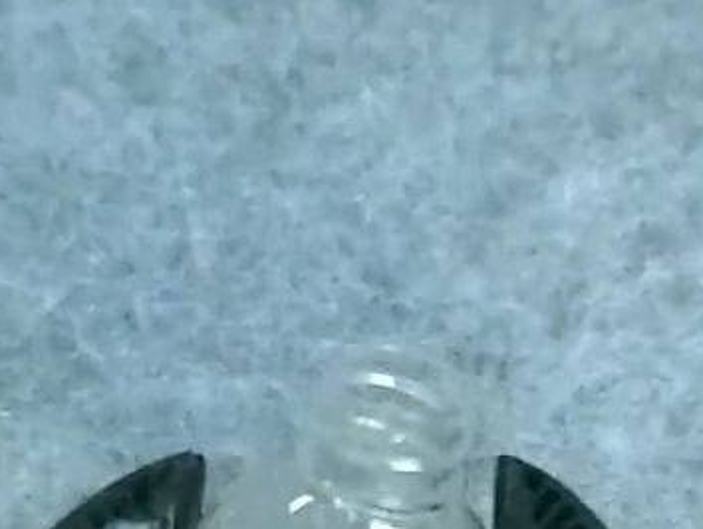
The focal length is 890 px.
measured depth of the held bottle seen at 382,434:
122 mm.
measured depth of point 26,130:
109 mm.
measured depth of point 342,303:
118 mm.
measured depth of point 290,217:
114 mm.
measured depth of point 354,52:
108 mm.
measured depth of point 130,283:
116 mm.
point 451,480 depth from viewpoint:
123 mm.
point 406,189 depth value:
113 mm.
